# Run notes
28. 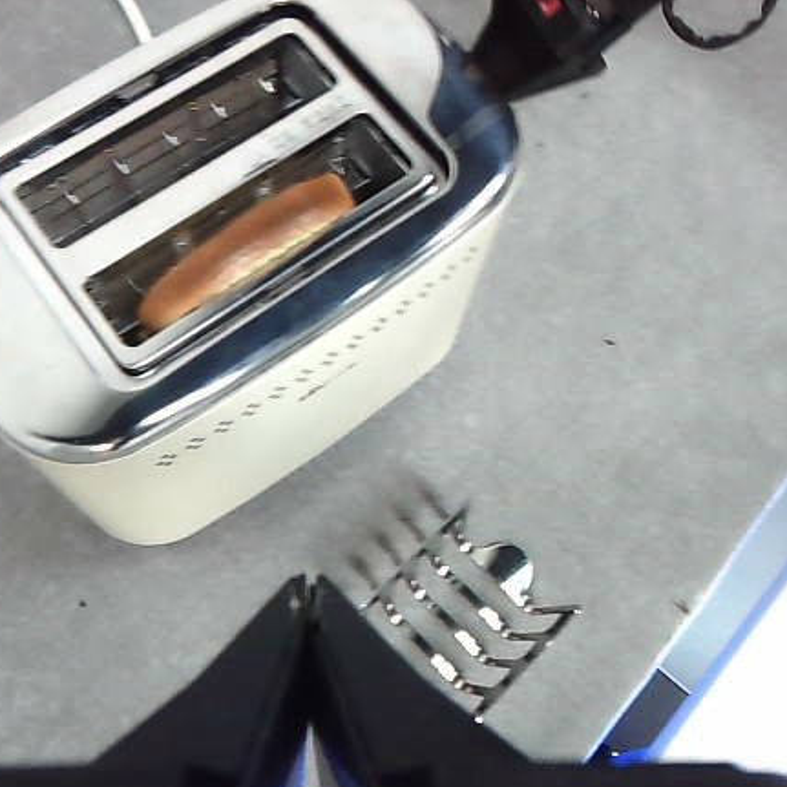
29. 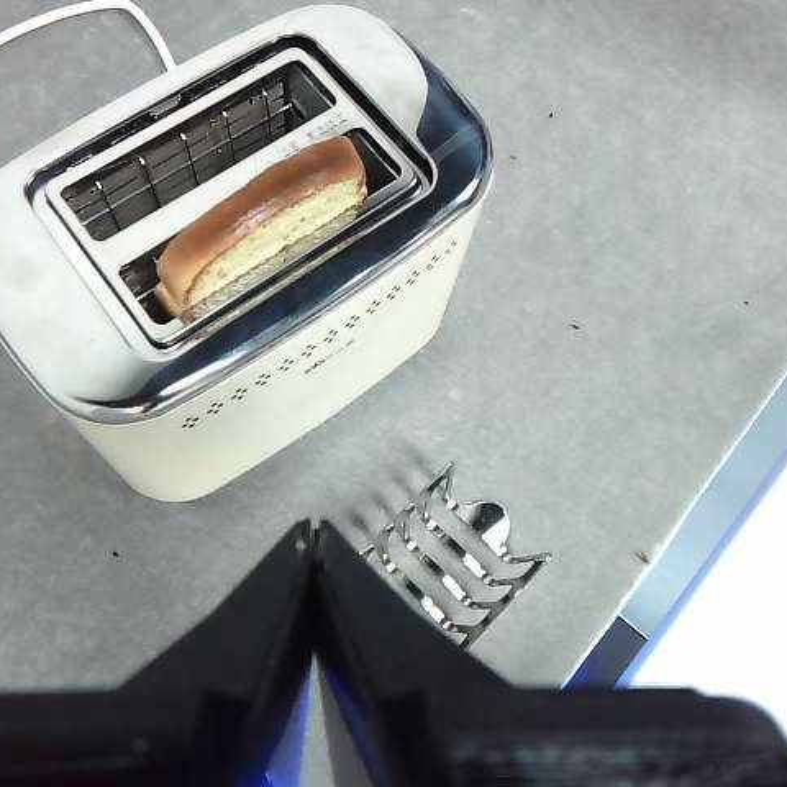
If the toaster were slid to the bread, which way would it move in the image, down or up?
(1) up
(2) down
(1) up
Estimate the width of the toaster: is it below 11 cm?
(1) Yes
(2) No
(2) No
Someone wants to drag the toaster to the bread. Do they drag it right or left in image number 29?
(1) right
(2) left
(1) right
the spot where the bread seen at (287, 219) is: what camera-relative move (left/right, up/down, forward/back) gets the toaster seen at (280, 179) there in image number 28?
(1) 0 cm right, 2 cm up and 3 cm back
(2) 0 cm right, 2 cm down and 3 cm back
(2) 0 cm right, 2 cm down and 3 cm back
